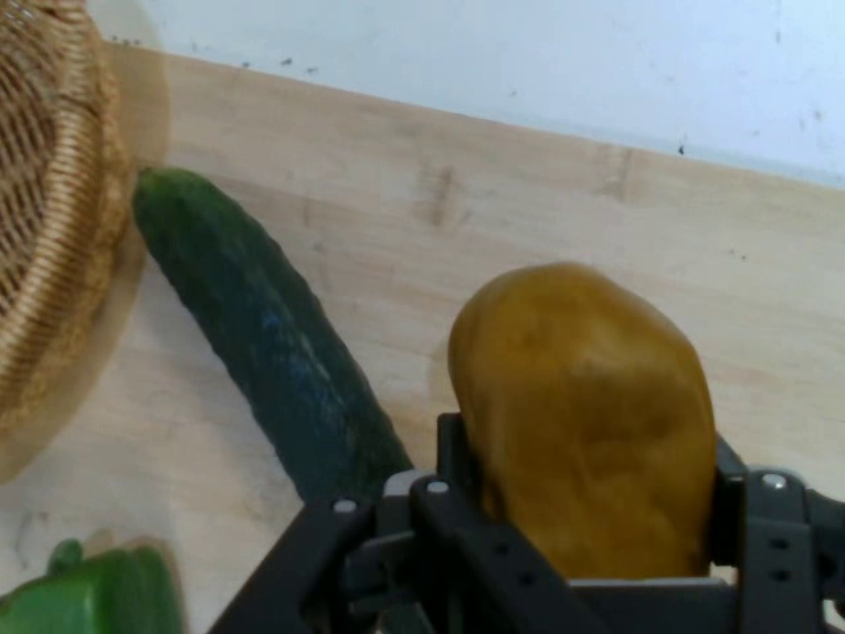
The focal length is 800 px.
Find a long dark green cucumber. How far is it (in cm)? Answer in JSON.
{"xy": [271, 345], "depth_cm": 27.3}
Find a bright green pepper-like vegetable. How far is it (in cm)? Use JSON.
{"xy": [93, 596], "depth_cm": 24.9}
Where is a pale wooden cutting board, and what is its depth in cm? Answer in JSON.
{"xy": [436, 185], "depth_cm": 31.7}
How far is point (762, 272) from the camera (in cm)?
29.2
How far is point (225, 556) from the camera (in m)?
0.306
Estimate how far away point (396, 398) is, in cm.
30.6
